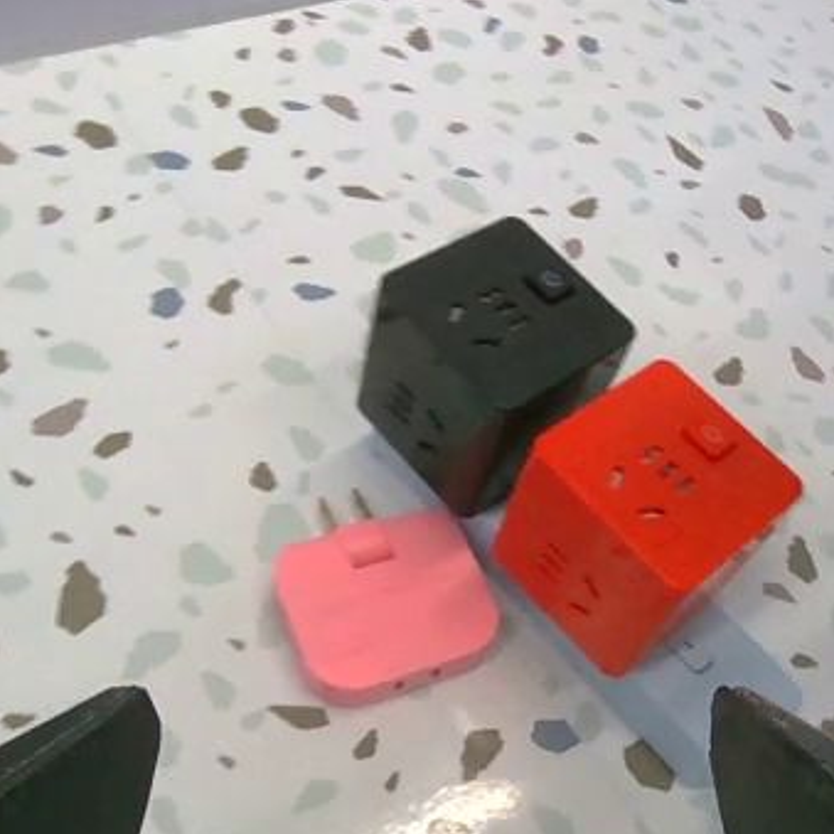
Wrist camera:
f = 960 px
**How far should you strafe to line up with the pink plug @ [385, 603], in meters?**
left: 0.022 m

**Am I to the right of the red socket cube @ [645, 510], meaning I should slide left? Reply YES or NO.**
NO

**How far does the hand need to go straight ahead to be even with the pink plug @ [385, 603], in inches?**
approx. 4.3 in

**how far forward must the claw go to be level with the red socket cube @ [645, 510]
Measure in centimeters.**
approx. 9.8 cm

